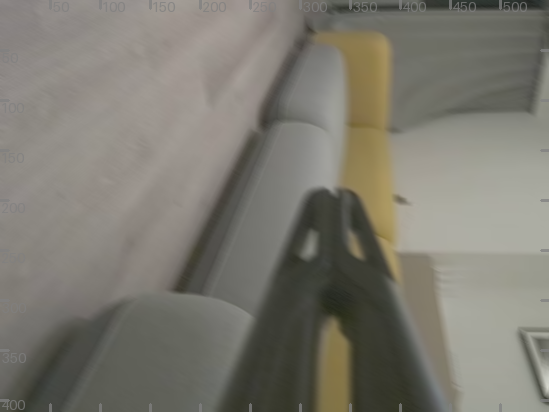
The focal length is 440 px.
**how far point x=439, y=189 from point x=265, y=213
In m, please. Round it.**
Approx. 2.2 m.

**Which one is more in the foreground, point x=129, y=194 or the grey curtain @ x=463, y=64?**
Point x=129, y=194.

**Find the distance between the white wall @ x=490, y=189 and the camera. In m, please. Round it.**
Approx. 3.1 m.

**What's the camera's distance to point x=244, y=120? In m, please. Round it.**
Approx. 1.9 m.

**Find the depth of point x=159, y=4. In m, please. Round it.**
Approx. 1.1 m.

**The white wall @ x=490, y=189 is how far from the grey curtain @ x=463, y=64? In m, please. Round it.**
Approx. 1.4 m.

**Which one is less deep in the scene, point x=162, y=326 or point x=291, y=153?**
Point x=162, y=326.

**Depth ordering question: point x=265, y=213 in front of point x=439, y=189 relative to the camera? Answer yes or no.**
Yes.

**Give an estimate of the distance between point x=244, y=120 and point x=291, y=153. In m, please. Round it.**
Approx. 0.3 m.

